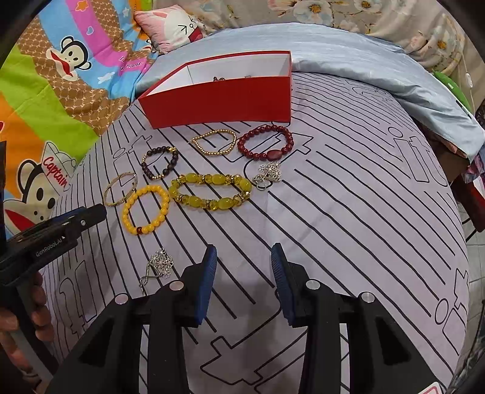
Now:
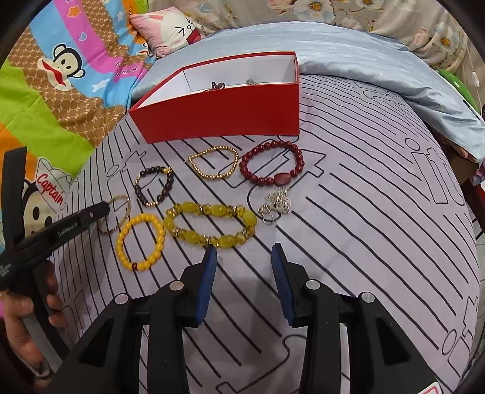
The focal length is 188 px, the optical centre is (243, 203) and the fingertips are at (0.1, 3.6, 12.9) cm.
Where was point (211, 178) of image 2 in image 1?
[212, 155]
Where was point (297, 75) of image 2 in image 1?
[291, 71]
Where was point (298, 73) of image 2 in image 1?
[292, 70]
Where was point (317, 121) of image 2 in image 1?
[307, 111]
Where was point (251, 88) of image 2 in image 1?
[248, 80]
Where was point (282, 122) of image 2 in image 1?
[275, 110]
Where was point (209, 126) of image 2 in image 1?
[211, 114]
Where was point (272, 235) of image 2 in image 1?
[265, 199]
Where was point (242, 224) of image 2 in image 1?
[239, 190]
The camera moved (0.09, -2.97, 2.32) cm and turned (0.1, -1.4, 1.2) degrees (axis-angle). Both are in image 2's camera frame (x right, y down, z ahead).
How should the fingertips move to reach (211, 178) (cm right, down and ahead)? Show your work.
In image 1: (212, 155)
Lens distortion: too large to triangulate
Estimated depth ≈ 18.9 cm
Right of the camera = (x - centre x) × depth / focal length = (211 - 243) × 18.9 / 188 = -3.2 cm
Down from the camera = (y - centre y) × depth / focal length = (178 - 203) × 18.9 / 188 = -2.5 cm
Offset = (right, down, depth) - fingertips = (-3.2, -2.5, 18.9) - (0.1, 3.6, 12.9) = (-3.3, -6.1, 6.0) cm
If I closed now, would that point be between the fingertips? no
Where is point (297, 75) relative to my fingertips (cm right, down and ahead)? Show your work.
In image 1: (291, 71)
Lens distortion: too large to triangulate
Estimated depth ≈ 16.4 cm
Right of the camera ≈ 5.9 cm
Down from the camera ≈ -14.0 cm
Offset = (right, down, depth) - fingertips = (5.9, -14.0, 16.4) - (0.1, 3.6, 12.9) = (5.8, -17.6, 3.5) cm
If I closed now, would that point be between the fingertips? no
